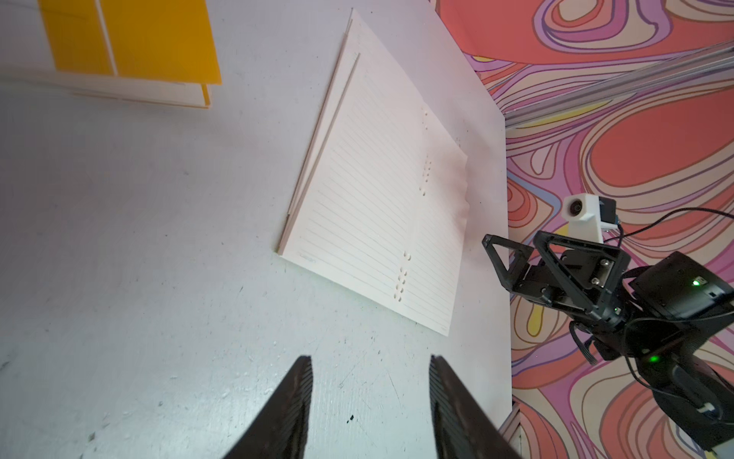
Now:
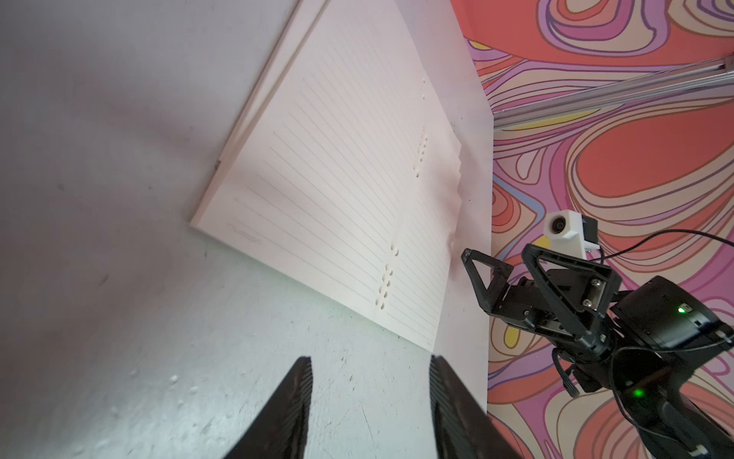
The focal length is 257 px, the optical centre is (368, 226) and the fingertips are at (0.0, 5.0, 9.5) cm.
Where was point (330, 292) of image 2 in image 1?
[359, 290]
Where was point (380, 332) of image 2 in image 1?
[400, 319]
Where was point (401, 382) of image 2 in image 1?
[420, 359]
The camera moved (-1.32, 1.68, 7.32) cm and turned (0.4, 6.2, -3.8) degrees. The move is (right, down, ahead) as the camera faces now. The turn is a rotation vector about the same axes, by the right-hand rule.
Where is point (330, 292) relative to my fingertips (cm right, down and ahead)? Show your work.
Match in image 1: (359, 290)
Lens distortion: small
Corrected for the turn = (359, 290) rotated by (-0.4, -6.2, 3.8) degrees = (327, 291)
Disparity in x = 327 - 330 = -3 px, too small to triangulate
Depth by eye ≈ 18.0 cm
Right of the camera ≈ -2.6 cm
Down from the camera ≈ 4.4 cm
Offset = (right, down, depth) - fingertips = (-2.6, 4.4, 18.0) - (0.0, 5.0, 9.5) = (-2.6, -0.6, 8.5) cm
Between the fingers? no
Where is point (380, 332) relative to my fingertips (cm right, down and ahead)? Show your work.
Match in image 1: (400, 319)
Lens distortion: small
Corrected for the turn = (400, 319) rotated by (-0.4, -6.2, 3.8) degrees = (366, 321)
Disparity in x = 366 - 380 = -14 px
Pixels from centre = 366 - 368 = -2 px
Depth = (focal length * move right - pixels from centre * move ahead) / disparity = (257 * (-1.32) - (-2) * 7.32) / (-14) = (-339.24 - (-14.64)) / (-14) = -324.6 / (-14) = 23.2 cm
Right of the camera ≈ 1.1 cm
Down from the camera ≈ 9.0 cm
Offset = (right, down, depth) - fingertips = (1.1, 9.0, 23.2) - (0.0, 5.0, 9.5) = (1.1, 4.0, 13.7) cm
Between the fingers? no
